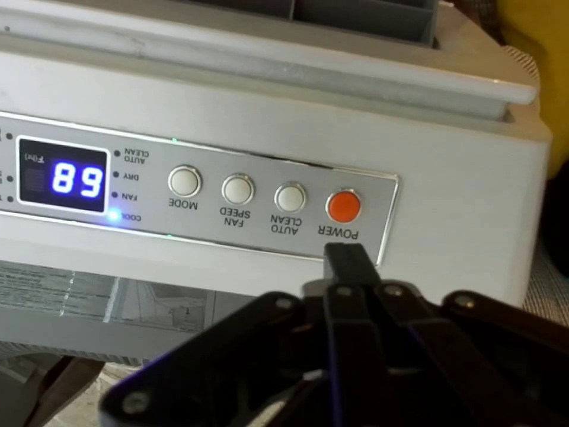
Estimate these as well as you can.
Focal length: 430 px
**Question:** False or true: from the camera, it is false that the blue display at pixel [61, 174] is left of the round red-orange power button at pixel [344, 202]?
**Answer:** false

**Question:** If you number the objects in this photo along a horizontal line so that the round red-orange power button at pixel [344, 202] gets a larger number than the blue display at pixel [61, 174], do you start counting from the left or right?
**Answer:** left

